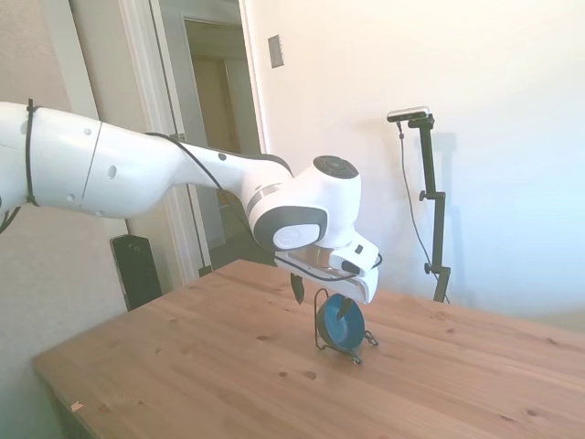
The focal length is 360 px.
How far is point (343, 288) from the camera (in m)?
0.643
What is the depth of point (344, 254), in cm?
58.3
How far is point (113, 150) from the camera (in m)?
0.388
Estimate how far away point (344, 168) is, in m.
0.519
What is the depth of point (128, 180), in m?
0.395
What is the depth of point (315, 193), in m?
0.510
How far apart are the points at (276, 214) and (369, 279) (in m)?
0.209
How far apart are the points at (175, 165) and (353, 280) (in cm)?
34.8
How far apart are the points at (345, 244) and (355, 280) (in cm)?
7.8
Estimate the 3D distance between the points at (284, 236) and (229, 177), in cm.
14.1
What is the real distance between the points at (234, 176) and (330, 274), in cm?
24.1
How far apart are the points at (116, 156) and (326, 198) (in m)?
0.274
